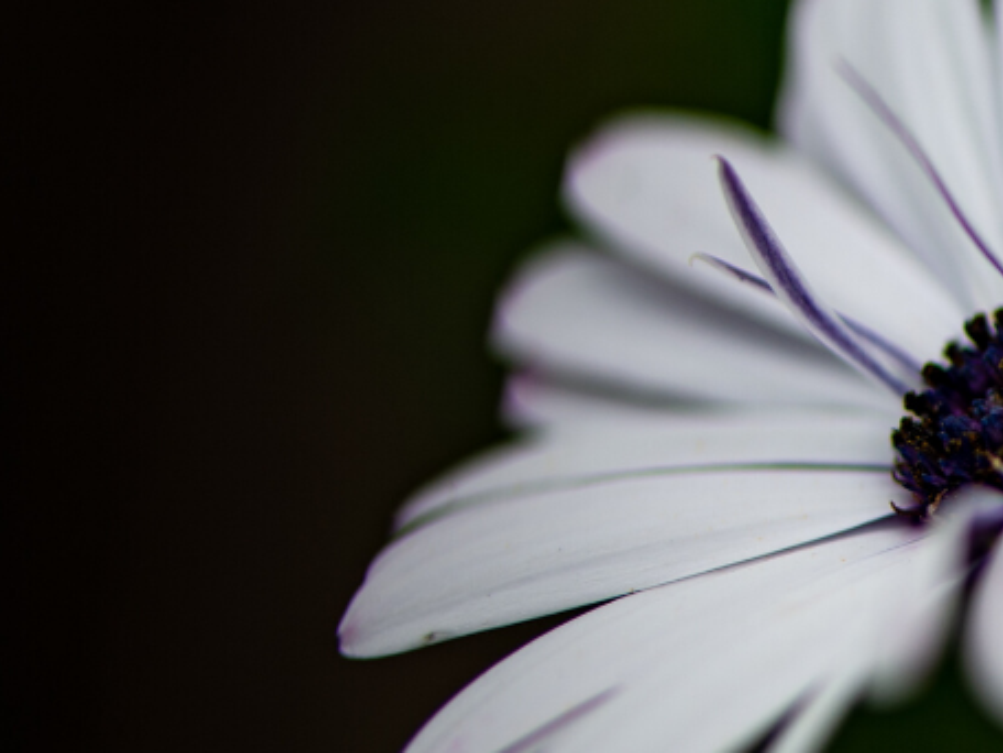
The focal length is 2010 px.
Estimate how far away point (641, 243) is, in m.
0.105
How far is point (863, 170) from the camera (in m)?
0.099
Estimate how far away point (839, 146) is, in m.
0.100
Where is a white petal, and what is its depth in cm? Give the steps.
Position in the image: (592, 544)
Edge pixels: (346, 610), (889, 481)
Size in the image = √((889 − 346)² + (610 − 481)²) = 558 px
Physical size ≈ 2.5 cm
Depth = focal length × physical size / size in the image = 2010 × 2.5 / 558 = 9.0 cm
